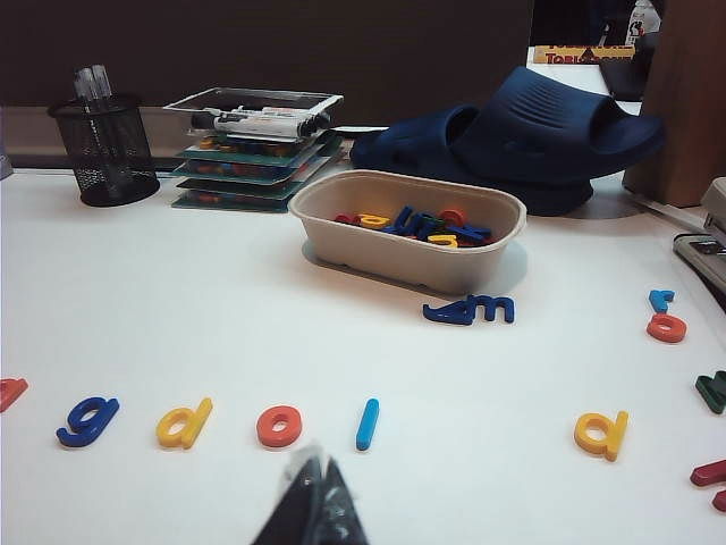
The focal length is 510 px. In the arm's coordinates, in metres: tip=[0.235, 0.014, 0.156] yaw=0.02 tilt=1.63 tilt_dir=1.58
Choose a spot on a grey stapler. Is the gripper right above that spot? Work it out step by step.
Grey stapler: at (701, 250)
Where the gripper would land: below the picture
Gap right in the picture: about 0.261 m
Gap up in the picture: about 0.305 m
Picture right, in the arm's axes = (cos(yaw), sin(yaw)) = (cos(0.02), sin(0.02)) = (1.000, 0.020)
Picture up, in the arm's axes = (-sin(yaw), cos(yaw)) = (-0.020, 1.000)
Move = gap right * picture right + gap up * picture up = 0.261 * (1.000, 0.020) + 0.305 * (-0.020, 1.000) = (0.255, 0.310) m
Target = tip + move = (0.235, 0.014) + (0.255, 0.310) = (0.490, 0.324) m
Distance to move = sqrt(0.255^2 + 0.310^2) = 0.401 m
Lined up (within 0.02 m)? 0.401 >= 0.02, so no
